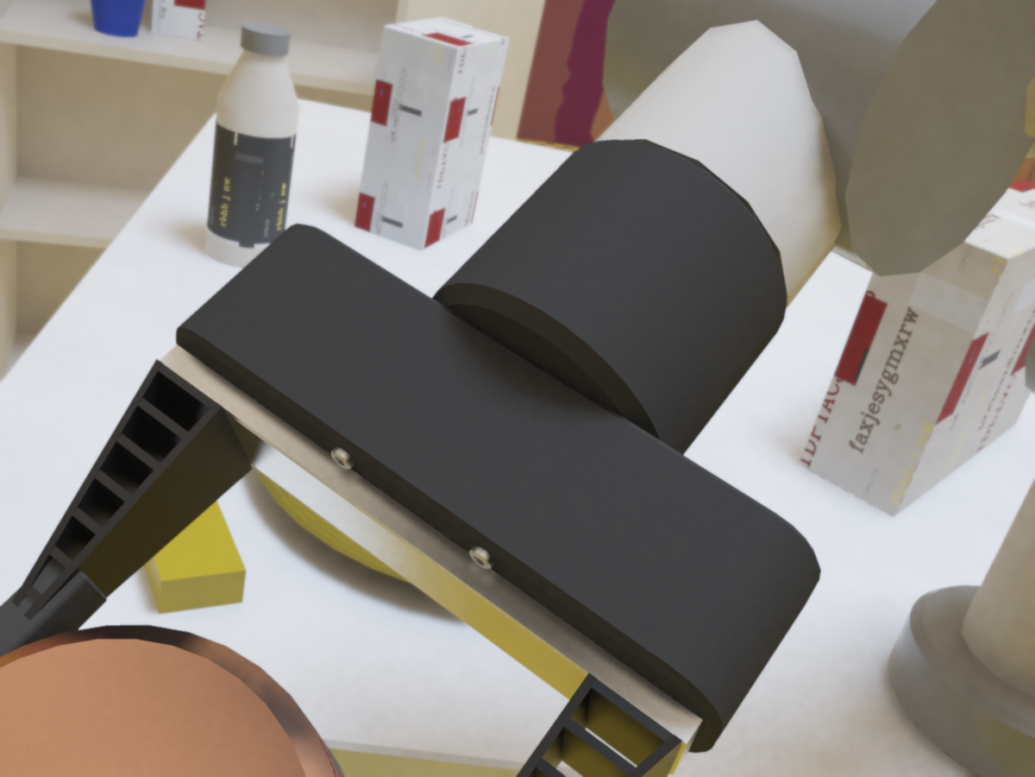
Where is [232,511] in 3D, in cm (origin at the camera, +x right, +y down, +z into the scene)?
(-12.9, 5.6, 49.8)

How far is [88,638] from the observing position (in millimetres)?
190

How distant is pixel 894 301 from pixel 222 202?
0.42 m

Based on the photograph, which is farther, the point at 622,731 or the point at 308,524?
the point at 308,524

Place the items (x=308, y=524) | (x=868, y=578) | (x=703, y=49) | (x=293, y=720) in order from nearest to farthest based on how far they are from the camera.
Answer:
(x=293, y=720), (x=703, y=49), (x=308, y=524), (x=868, y=578)

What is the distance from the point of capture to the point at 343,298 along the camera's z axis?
22.4 centimetres

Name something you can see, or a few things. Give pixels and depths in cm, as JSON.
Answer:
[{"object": "block", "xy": [198, 567], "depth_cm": 43.4}, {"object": "box", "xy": [932, 364], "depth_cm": 58.6}]

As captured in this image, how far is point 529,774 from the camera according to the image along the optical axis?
0.597 ft

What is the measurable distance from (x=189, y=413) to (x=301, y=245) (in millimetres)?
43

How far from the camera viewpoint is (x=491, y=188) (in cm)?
100.9

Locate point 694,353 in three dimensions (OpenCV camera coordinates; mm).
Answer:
(35, -7, 216)

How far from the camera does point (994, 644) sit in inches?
17.73

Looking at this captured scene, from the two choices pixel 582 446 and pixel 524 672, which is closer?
pixel 582 446

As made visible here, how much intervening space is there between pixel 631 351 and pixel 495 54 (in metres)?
0.67

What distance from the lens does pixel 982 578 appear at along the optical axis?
22.99 inches

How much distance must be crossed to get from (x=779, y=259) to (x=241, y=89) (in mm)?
533

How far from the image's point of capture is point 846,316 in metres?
0.90

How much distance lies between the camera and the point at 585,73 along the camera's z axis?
3.77 meters
